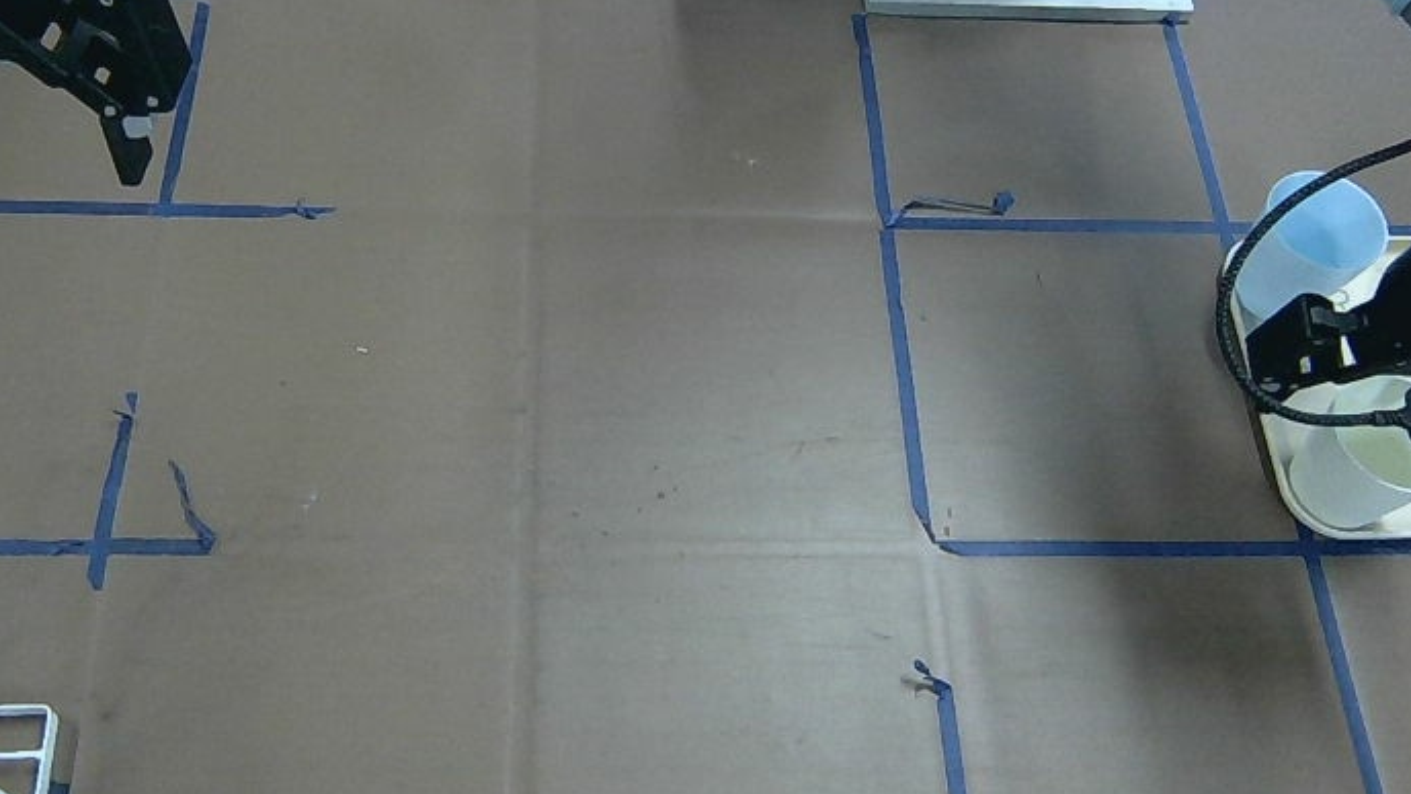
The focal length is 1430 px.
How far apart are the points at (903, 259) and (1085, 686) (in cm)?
30.4
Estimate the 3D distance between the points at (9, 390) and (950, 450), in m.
0.591
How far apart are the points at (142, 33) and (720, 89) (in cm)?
55.6
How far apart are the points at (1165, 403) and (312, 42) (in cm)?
64.4
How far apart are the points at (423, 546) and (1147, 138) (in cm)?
59.3
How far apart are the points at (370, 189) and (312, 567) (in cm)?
27.5
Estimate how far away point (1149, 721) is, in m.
0.824
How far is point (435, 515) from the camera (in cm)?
86.3
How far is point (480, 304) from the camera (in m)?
0.936
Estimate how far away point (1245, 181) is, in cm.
100.9
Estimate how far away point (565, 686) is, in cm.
81.0
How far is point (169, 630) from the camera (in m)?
0.823
